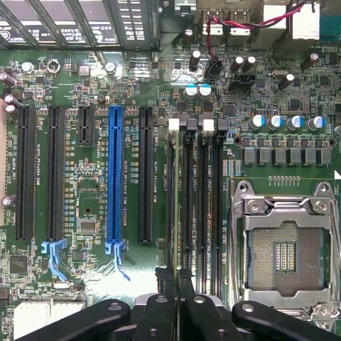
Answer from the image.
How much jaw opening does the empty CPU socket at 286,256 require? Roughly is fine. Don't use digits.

Two inches.

